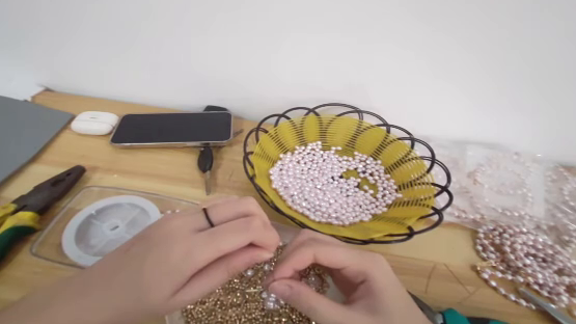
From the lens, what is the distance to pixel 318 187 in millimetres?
367

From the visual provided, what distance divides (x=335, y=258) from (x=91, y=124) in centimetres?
34.5

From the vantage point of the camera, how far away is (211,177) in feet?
1.255

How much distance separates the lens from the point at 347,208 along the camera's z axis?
13.89 inches

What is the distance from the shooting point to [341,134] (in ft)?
1.375

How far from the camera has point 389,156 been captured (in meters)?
0.404

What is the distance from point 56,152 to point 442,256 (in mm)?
450

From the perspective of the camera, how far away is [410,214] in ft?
1.138

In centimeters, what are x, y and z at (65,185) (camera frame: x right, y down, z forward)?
(-22.8, 3.1, 33.3)

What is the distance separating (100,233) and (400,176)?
317 mm

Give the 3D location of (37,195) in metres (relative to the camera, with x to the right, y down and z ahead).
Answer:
(-0.244, 0.041, 0.317)

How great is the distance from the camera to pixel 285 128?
39.4 cm

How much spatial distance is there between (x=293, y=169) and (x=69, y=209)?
229 millimetres

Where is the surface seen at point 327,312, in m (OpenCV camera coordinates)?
(0.023, 0.116, 0.223)

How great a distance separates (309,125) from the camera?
412mm

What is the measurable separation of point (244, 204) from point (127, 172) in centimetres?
21.5

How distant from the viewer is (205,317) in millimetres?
288
